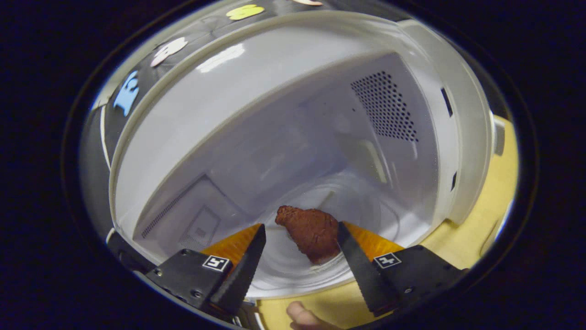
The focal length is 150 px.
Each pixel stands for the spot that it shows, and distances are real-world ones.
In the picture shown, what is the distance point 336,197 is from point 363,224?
8.6 centimetres

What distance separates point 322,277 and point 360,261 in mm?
84

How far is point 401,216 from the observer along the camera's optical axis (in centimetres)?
13.9

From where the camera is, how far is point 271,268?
168mm

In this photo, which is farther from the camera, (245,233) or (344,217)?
(344,217)

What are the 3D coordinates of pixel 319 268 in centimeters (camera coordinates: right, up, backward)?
(3.0, -14.1, -14.1)

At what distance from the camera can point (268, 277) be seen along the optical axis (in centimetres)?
15.3

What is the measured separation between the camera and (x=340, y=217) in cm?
21.3

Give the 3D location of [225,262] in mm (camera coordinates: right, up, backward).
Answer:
(-43, -65, -64)

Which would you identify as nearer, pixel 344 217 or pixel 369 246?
pixel 369 246

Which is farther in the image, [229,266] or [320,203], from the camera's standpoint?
[320,203]

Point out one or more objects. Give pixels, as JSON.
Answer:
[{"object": "glass turntable", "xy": [283, 279]}]

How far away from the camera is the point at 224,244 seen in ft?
0.316

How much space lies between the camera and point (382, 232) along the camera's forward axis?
0.142 metres

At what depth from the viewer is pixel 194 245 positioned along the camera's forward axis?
162mm

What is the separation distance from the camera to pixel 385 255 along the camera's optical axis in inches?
2.60

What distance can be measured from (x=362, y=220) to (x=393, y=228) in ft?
0.175
